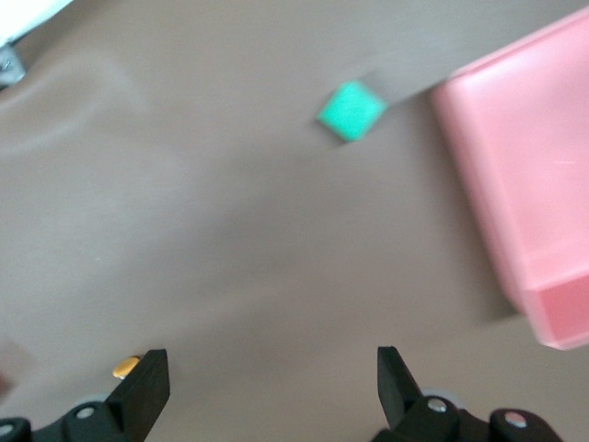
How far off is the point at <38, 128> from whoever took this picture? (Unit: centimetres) approximately 47.4 centimetres
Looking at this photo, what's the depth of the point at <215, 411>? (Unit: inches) approximately 22.8 inches
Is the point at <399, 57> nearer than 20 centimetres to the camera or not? no
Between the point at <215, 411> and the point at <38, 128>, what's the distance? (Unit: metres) approximately 0.496 metres
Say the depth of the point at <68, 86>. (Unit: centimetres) approximately 45.6 centimetres
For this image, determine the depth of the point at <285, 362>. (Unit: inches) approximately 21.3 inches
